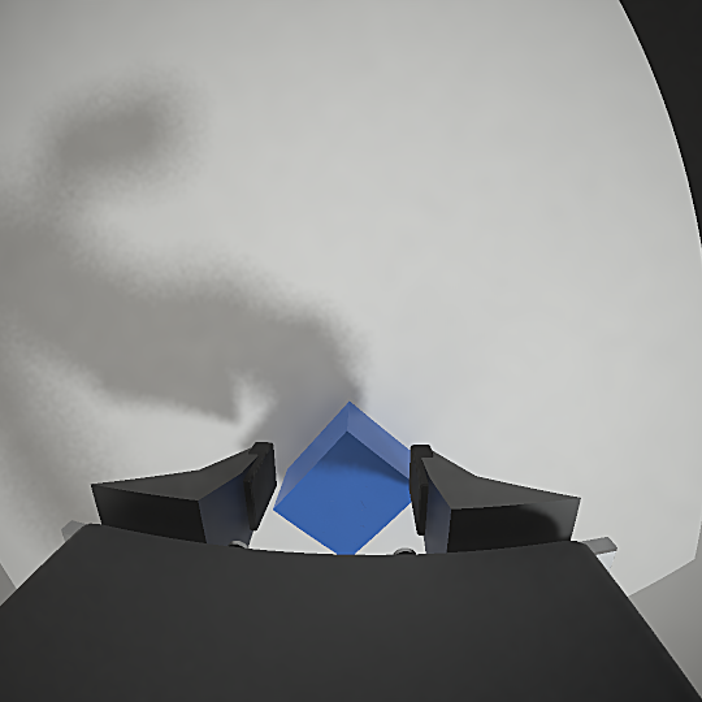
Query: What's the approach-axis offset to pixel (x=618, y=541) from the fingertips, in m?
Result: 0.042 meters
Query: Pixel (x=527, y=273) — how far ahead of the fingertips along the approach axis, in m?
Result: 0.039 meters
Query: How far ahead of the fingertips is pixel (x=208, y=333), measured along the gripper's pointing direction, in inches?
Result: 1.4 inches
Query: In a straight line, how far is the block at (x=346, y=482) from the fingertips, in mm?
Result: 7 millimeters
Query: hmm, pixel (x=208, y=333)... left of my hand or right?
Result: left
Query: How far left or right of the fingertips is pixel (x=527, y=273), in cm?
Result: right 7.9 centimeters
